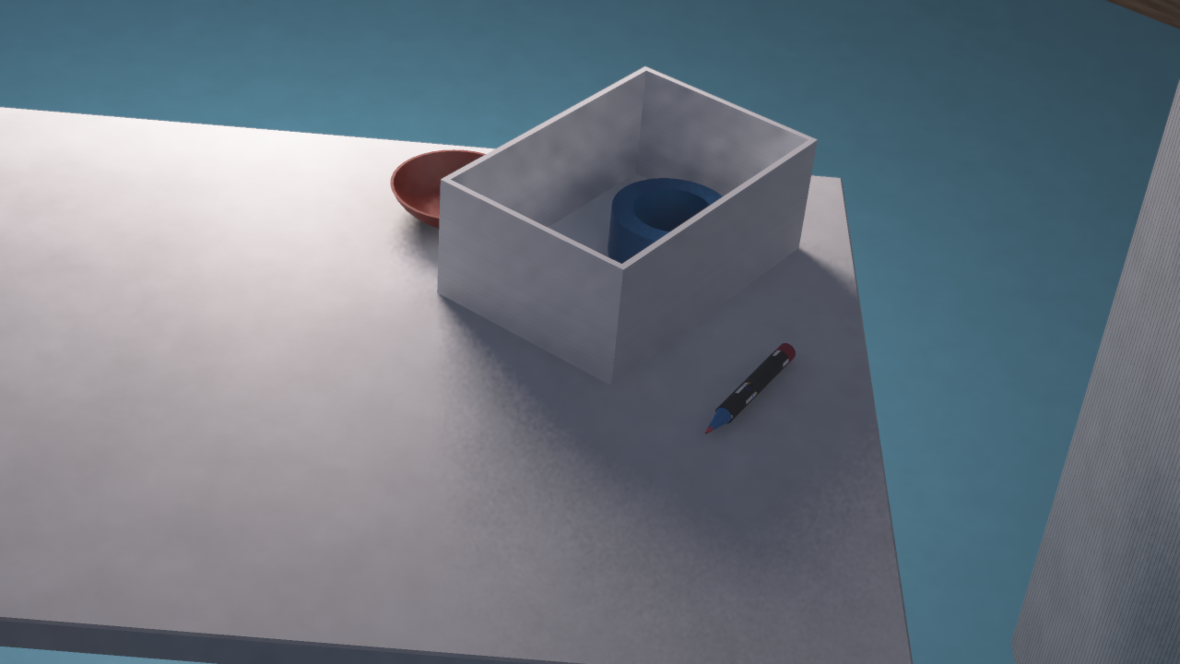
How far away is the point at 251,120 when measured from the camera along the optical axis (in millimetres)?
3162

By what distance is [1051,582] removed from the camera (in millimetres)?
2101

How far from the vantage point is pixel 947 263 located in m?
2.957

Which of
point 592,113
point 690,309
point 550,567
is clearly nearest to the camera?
point 550,567

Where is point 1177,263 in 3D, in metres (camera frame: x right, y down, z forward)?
(0.571, -0.067, 1.755)

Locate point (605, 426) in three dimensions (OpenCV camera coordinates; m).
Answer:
(0.013, 0.079, 1.502)

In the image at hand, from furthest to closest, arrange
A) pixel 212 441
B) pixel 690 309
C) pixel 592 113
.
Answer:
pixel 592 113 → pixel 690 309 → pixel 212 441

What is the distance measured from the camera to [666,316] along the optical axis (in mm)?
1579

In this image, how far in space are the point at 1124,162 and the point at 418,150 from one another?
1.838m

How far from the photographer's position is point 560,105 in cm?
328.9

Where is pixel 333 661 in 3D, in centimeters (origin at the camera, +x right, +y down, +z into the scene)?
(-18.3, 23.5, 128.9)

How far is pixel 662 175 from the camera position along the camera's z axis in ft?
5.939

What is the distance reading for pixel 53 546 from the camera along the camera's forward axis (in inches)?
52.71

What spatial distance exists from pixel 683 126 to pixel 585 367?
32.4 centimetres

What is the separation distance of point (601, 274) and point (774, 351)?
186 mm

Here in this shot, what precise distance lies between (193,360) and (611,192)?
47.5cm

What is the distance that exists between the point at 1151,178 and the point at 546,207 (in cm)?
63.5

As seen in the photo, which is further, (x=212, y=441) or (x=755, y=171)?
(x=755, y=171)

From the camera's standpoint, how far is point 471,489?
1.426 m

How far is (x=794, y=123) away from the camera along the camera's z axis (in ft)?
10.831

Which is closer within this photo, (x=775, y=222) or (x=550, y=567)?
(x=550, y=567)

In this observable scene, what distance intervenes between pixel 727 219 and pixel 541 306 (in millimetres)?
184
